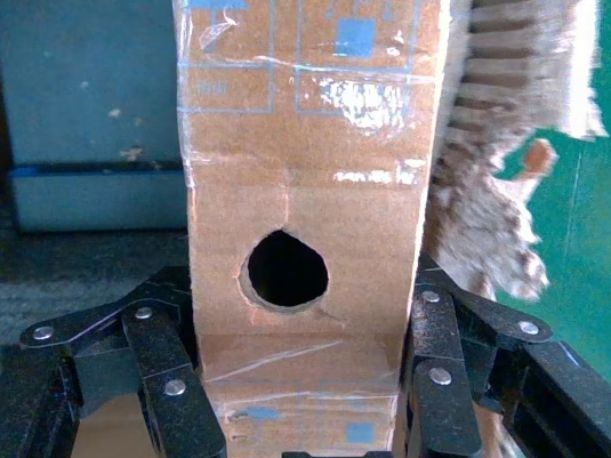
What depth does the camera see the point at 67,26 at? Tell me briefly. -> The camera sees the point at 67,26 at a depth of 307 mm.
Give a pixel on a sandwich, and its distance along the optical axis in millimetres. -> No sandwich in view, so I can't say.
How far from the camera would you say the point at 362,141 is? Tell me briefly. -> The point at 362,141 lies at roughly 101 mm from the camera.
